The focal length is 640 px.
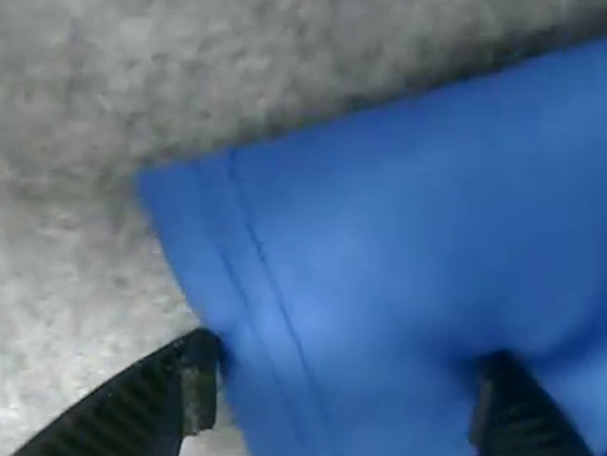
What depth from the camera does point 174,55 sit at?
9.4 cm

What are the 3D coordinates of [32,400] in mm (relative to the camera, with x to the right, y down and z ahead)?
(-56, 36, 129)

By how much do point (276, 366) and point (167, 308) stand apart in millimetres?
23

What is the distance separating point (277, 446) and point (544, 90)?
0.272 feet

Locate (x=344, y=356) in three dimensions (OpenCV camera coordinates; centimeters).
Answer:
(0.7, 2.3, 11.5)

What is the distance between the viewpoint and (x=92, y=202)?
10.6 cm

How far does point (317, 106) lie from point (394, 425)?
6.2 centimetres

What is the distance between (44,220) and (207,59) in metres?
0.040

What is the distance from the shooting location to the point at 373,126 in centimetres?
9.7

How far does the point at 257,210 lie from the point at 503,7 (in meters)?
0.045

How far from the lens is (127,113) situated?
9.8cm

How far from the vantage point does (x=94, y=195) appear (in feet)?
0.345

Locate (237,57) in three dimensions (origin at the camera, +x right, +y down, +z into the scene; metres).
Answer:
(-0.010, -0.025, 0.094)

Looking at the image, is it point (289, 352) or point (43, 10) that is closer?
point (43, 10)

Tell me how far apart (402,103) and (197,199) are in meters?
0.036

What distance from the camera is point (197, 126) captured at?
99 millimetres

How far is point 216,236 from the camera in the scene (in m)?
0.106

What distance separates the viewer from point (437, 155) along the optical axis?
0.096m

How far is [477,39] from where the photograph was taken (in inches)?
3.67

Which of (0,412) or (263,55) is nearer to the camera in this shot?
(263,55)
